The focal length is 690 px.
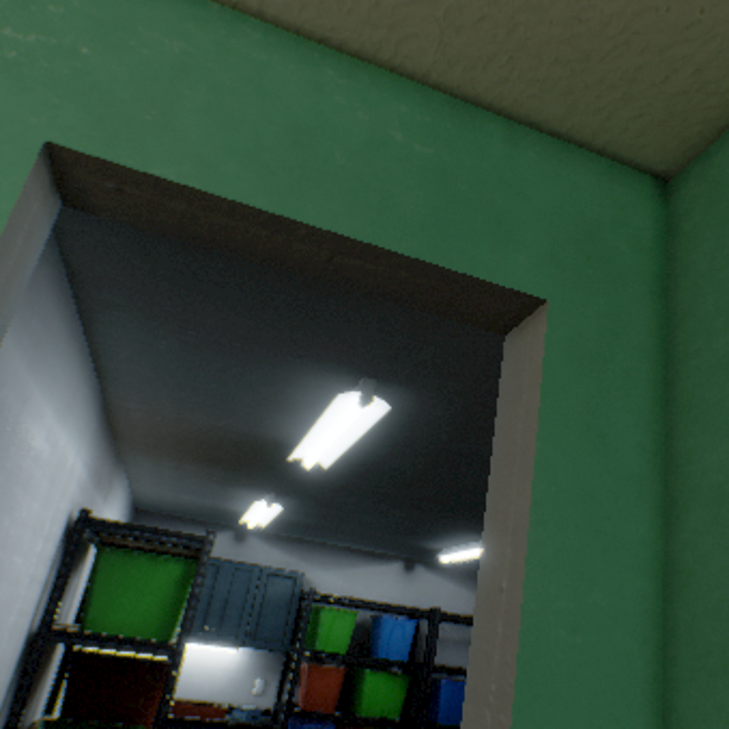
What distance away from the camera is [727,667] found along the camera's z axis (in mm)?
988

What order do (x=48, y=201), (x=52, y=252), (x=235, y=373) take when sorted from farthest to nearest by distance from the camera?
1. (x=235, y=373)
2. (x=52, y=252)
3. (x=48, y=201)

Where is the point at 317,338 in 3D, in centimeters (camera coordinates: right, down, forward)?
(-14, -8, 223)

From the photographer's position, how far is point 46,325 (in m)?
2.08

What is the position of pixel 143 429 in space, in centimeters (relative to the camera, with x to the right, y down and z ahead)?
(-111, 33, 377)

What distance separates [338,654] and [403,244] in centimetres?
563

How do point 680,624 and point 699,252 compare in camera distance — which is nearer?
point 680,624

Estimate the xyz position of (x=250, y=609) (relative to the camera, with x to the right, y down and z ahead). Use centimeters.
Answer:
(-97, 219, 639)

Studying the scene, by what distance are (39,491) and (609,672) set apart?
2.13m

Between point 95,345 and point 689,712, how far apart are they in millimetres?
2282

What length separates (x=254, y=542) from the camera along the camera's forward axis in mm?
6892

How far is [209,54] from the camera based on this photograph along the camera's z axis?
4.26 ft

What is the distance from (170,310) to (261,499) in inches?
127

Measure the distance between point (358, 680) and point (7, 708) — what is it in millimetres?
3730

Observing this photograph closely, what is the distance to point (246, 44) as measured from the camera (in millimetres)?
1328

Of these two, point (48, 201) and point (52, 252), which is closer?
point (48, 201)

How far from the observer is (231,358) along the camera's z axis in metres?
2.54

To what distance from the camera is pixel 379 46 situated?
1341 millimetres

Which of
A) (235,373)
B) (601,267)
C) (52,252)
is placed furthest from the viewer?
(235,373)

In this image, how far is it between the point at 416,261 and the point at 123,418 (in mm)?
2699

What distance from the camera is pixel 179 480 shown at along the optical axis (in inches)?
198

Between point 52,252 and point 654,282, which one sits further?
point 52,252

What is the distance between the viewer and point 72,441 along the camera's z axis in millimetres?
2906
